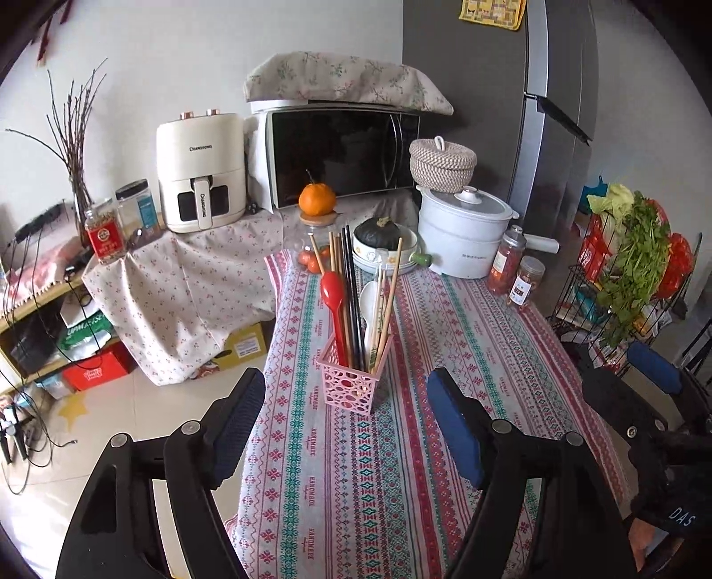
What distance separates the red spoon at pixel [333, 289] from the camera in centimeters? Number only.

33.4

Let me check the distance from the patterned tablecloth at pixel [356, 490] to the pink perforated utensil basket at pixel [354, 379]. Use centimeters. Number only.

14.4

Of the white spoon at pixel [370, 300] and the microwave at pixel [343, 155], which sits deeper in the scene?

microwave

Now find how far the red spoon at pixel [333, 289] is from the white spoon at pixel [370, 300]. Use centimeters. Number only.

5.1

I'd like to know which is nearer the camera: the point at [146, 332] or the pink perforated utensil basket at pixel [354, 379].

pink perforated utensil basket at pixel [354, 379]

